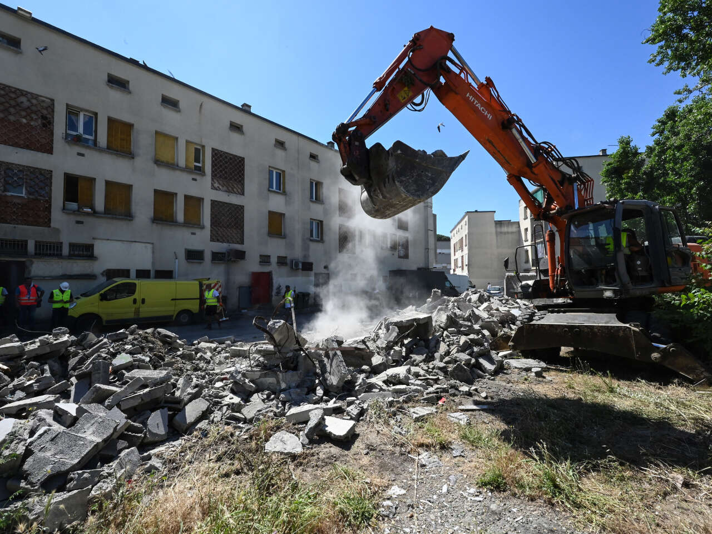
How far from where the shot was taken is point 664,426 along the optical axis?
403cm

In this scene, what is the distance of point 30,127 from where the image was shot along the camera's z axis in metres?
13.1

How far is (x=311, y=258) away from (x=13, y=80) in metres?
14.4

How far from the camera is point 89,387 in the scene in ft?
15.2

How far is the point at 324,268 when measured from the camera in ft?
74.2

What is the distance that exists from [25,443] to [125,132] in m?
15.9

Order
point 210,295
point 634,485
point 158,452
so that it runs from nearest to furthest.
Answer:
1. point 634,485
2. point 158,452
3. point 210,295

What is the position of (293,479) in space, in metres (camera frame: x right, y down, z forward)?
(-0.54, 1.83, 3.15)

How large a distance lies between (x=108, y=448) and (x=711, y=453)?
5.71m

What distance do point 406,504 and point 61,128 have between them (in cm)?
1735

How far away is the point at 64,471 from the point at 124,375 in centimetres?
193

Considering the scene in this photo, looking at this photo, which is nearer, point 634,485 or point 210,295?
point 634,485

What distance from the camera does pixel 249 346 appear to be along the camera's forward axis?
7165mm

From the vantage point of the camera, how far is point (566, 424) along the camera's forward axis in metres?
4.11

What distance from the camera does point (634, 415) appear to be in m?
4.34

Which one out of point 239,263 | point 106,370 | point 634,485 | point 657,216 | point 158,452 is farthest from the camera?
point 239,263

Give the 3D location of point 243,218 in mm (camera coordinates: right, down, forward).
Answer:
(-5885, -2530, 19092)

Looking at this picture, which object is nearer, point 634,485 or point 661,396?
point 634,485

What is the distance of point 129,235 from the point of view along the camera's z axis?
597 inches

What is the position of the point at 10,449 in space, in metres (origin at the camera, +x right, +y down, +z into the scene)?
(-2.99, 1.58, 3.17)

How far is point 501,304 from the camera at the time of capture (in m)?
11.1

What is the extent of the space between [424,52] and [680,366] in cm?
559
